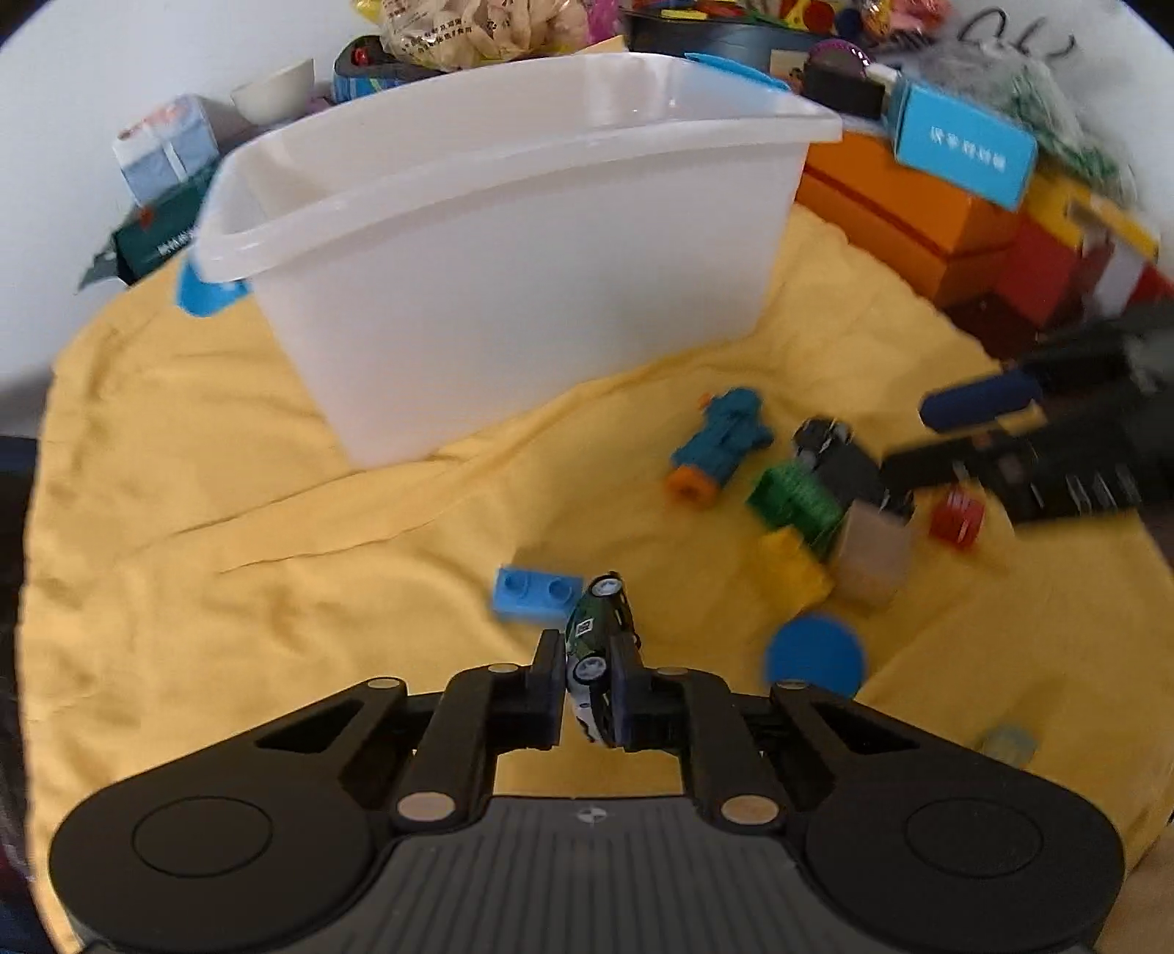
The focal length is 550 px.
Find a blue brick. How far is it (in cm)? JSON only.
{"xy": [536, 593], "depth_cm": 19.4}
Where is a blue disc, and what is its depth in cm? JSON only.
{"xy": [815, 657], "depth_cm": 18.6}
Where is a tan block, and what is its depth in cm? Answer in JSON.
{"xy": [874, 558], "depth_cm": 18.7}
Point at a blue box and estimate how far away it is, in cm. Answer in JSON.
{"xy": [962, 144], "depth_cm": 23.0}
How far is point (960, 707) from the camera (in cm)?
17.5
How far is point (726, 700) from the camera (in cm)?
8.9
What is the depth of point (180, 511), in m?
0.231
